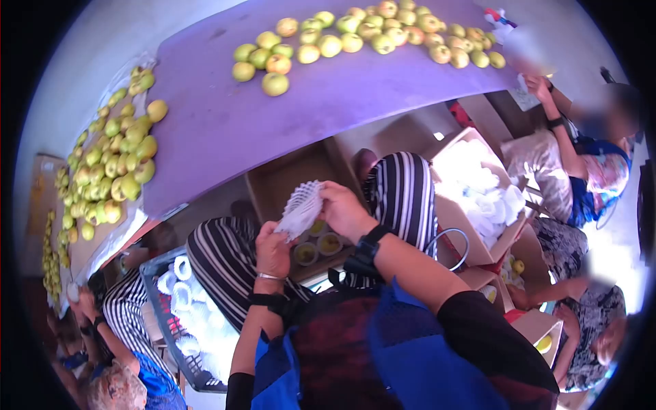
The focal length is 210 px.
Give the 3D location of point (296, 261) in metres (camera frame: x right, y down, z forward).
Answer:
(-0.131, 0.170, 0.706)

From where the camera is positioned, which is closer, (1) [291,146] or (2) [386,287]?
(2) [386,287]

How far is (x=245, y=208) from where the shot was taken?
0.716 meters

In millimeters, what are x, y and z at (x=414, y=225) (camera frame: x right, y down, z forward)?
(140, 23, 351)

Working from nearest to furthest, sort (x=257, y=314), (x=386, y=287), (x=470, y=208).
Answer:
(x=386, y=287), (x=257, y=314), (x=470, y=208)

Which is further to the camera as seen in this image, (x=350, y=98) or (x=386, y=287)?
(x=350, y=98)

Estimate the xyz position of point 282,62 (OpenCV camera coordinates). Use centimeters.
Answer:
(-11.7, -33.4, 37.5)

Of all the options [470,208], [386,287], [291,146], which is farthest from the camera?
[470,208]

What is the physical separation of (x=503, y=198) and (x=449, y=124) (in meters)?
0.495

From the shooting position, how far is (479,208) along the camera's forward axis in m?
0.604

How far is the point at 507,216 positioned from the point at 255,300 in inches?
31.79

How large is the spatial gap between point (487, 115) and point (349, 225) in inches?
32.53

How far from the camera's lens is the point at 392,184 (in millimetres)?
368

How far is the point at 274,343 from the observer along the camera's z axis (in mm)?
246

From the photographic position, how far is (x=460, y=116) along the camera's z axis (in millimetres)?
819

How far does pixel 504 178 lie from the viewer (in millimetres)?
576

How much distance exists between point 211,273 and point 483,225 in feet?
2.626

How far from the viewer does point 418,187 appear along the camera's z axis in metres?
0.350

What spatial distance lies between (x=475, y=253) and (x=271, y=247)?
60.9cm

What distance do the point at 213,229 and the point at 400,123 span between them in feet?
2.879

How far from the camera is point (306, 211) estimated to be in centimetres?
36.1

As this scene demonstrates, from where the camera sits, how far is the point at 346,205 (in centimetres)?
35.3
